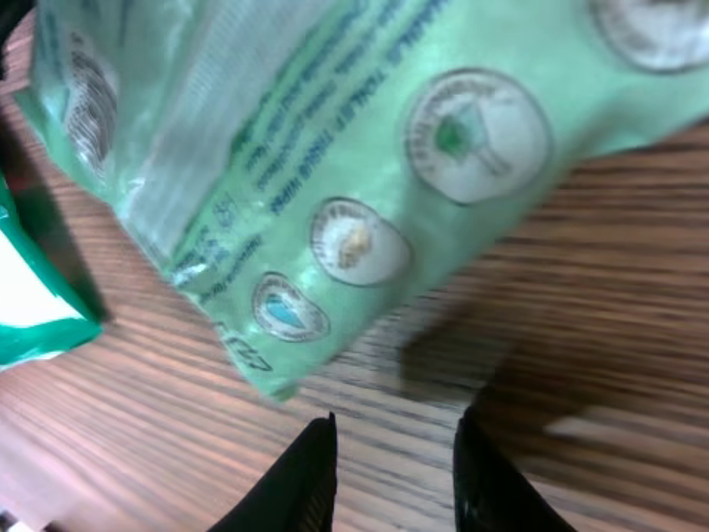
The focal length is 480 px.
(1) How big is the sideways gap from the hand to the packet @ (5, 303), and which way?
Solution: left 13.8 centimetres
